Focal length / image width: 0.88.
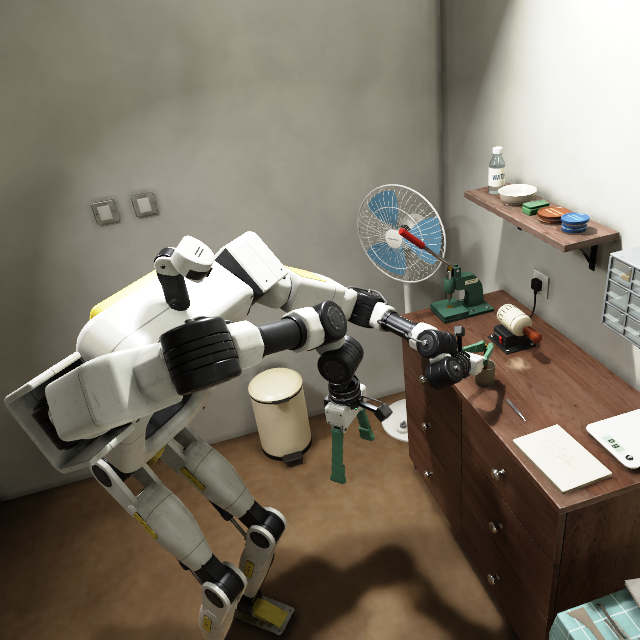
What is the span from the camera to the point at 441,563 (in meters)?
2.104

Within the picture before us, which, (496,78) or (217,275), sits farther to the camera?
(496,78)

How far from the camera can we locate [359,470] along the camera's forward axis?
2.562 m

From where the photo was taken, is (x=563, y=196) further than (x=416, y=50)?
No

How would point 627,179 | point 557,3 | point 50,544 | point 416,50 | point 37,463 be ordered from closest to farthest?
point 627,179
point 557,3
point 416,50
point 50,544
point 37,463

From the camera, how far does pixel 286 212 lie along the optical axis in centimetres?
240.2

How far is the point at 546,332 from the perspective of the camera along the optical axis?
193.8 cm

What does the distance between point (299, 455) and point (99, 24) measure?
188.6cm

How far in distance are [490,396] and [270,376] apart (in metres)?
1.176

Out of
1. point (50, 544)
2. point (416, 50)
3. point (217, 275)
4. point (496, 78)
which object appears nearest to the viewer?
point (217, 275)

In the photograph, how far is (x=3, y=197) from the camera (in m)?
2.090

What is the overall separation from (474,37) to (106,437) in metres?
1.797

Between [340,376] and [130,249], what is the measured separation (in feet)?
4.979

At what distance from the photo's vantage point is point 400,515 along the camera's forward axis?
231.7cm

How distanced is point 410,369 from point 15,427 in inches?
68.85

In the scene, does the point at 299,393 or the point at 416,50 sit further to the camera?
the point at 299,393

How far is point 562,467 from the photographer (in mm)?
1398

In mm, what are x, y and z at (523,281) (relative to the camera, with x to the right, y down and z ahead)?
(744, -141, 2083)

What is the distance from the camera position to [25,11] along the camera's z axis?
1859 millimetres

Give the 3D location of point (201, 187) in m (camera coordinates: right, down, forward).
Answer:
(-0.470, -0.526, 2.263)

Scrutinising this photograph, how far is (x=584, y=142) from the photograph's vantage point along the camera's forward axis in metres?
1.600

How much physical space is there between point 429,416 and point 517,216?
2.586 ft

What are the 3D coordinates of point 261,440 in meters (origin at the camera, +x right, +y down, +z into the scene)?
(-0.277, 0.570, 2.695)
